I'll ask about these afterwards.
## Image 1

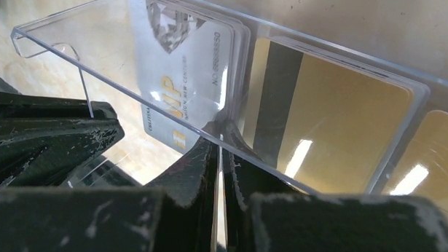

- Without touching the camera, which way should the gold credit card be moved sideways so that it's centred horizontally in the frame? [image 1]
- Left.
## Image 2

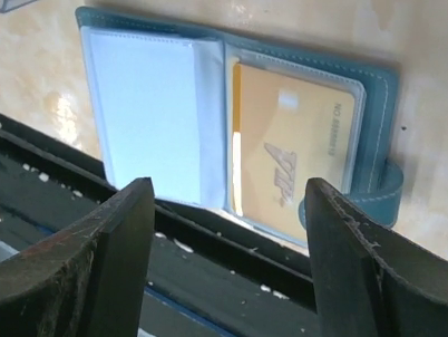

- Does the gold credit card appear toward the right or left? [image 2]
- Right.
